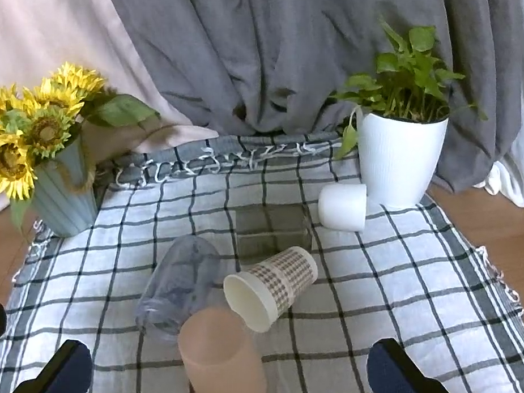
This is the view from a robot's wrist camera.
1. Which direction, right or left, is a sideways-moving arm going if it passes over the bottle at (179, 289) before the pale blue ribbed vase at (67, 200)?
(A) right
(B) left
(B) left
2. To pass between the bottle at (179, 289) and the pale blue ribbed vase at (67, 200) without going around either, which side of the bottle at (179, 289) should the fingers skim past, right or left?
(A) left
(B) right
(A) left
3. Suppose a depth sensor's output is colored so far things are bright and near things are dark. Which of the paper cup at (273, 289) or the pale blue ribbed vase at (67, 200) shows up brighter?
(A) the pale blue ribbed vase
(B) the paper cup
(A) the pale blue ribbed vase
4. If the gripper traveled in a straight line from the camera to each object, which trip would be longer, the paper cup at (273, 289) or the pale blue ribbed vase at (67, 200)?
(A) the pale blue ribbed vase
(B) the paper cup
(A) the pale blue ribbed vase
